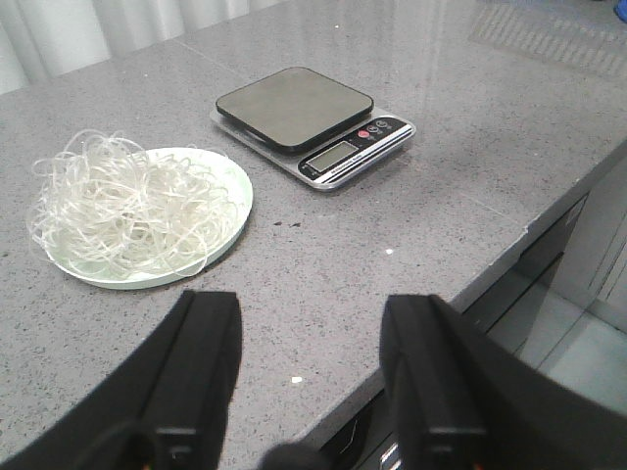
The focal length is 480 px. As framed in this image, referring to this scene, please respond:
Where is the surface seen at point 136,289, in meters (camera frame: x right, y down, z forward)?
(-0.144, 0.062, 0.391)

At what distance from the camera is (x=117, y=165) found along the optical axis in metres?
0.374

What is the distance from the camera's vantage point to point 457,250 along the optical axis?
0.407 metres

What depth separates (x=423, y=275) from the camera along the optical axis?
0.388 metres

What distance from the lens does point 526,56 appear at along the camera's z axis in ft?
2.233

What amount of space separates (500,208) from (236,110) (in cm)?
29.1

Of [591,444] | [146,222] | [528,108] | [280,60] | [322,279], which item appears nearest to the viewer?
[591,444]

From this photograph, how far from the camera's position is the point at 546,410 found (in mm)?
69

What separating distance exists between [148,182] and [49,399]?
164 millimetres

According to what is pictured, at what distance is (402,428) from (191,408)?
0.040 meters

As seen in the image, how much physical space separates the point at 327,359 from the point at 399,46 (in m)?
0.542

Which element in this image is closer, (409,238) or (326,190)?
(409,238)

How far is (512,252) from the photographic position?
16.36 inches

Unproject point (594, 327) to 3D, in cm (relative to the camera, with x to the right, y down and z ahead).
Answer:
(77.4, 31.6, 133.9)

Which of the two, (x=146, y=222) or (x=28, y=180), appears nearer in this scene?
(x=146, y=222)

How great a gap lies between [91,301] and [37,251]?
0.298ft

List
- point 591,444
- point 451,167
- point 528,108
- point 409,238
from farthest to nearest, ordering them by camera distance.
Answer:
point 528,108
point 451,167
point 409,238
point 591,444

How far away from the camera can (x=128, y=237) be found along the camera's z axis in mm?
362

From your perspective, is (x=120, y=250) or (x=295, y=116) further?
(x=295, y=116)

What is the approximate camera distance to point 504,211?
44.2 centimetres

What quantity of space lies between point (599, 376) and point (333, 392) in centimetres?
120.4

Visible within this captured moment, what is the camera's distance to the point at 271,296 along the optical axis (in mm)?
380

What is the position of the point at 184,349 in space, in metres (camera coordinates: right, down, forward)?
(-0.024, 0.025, 0.090)
